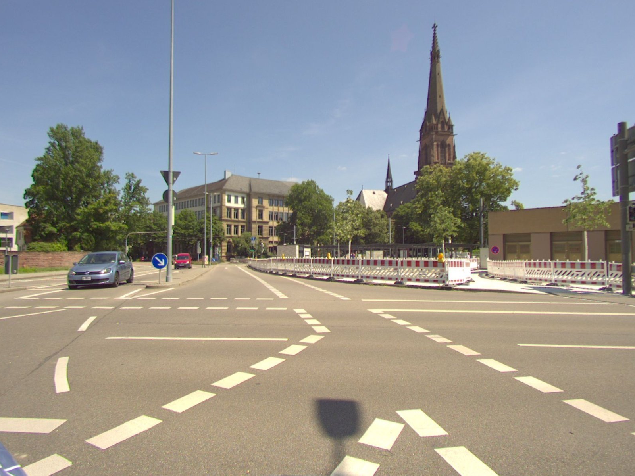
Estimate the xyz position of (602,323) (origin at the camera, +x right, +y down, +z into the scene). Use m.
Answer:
(5.57, 1.63, 8.13)

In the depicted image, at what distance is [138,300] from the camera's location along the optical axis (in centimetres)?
1062

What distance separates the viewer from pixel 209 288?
14.6 metres

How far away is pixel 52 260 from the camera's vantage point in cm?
5052

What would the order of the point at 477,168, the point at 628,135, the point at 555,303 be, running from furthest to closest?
the point at 477,168 → the point at 628,135 → the point at 555,303

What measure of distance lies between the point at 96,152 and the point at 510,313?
8462 cm

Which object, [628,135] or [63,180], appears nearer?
[628,135]

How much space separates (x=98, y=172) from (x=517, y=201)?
235 ft

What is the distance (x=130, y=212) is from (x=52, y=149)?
17.8 metres

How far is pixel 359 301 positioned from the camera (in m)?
11.0

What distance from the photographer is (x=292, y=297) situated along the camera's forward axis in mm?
11976

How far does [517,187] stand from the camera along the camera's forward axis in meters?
71.4

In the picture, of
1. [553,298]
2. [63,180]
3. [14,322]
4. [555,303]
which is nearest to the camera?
[14,322]

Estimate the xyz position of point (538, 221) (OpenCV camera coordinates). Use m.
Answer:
(15.43, -1.14, 28.70)

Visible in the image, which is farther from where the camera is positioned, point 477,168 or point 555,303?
point 477,168

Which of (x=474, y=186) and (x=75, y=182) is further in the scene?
(x=474, y=186)

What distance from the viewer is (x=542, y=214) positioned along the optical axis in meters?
28.5

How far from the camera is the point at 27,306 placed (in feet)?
30.7

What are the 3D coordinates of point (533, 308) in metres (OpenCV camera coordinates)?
(5.23, 1.66, 9.97)

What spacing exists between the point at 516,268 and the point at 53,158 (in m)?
65.6

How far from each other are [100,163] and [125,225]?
11.4 metres

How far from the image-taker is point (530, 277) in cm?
1964

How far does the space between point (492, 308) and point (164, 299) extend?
876 centimetres
